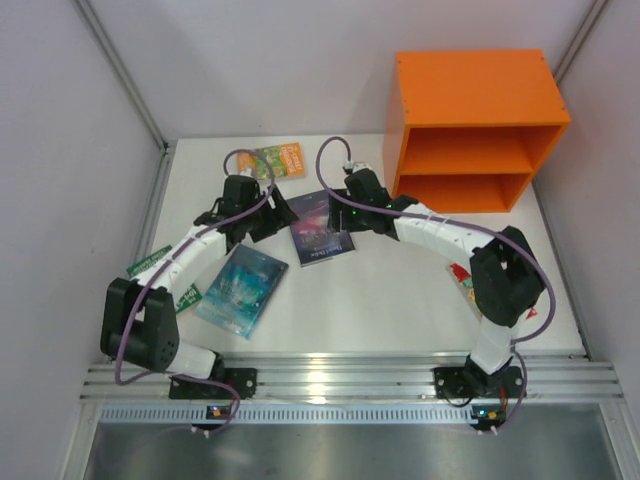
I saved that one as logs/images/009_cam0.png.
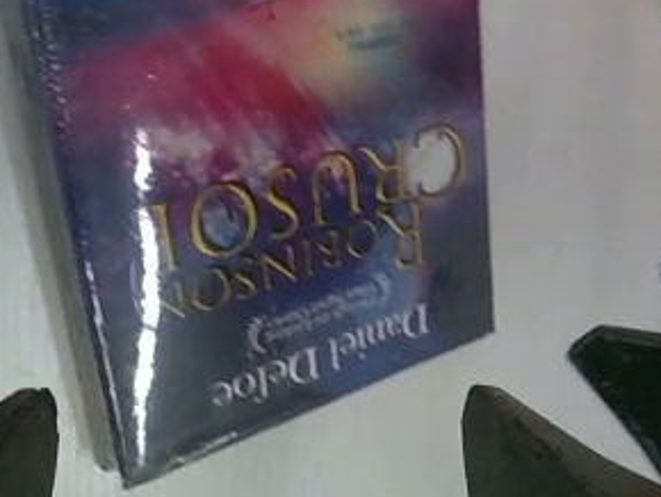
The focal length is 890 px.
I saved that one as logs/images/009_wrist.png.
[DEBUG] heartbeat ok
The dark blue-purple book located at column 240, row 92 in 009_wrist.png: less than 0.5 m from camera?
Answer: yes
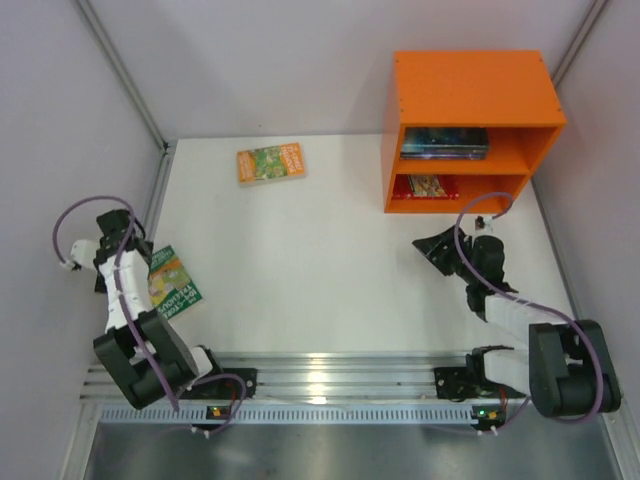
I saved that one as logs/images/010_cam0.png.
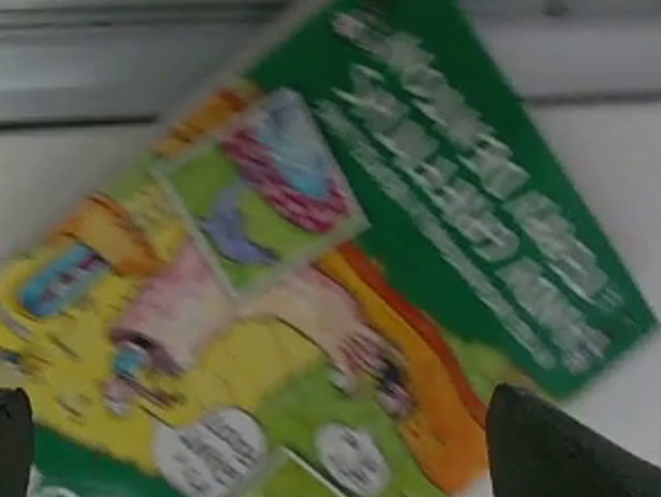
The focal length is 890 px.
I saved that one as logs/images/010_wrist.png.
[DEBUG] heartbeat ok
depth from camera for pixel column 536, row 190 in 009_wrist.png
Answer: roughly 0.356 m
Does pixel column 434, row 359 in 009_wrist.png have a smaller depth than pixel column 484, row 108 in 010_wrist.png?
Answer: no
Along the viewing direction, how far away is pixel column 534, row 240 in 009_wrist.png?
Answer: roughly 0.361 m
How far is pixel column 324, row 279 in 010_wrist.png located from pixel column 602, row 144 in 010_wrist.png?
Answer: roughly 0.096 m
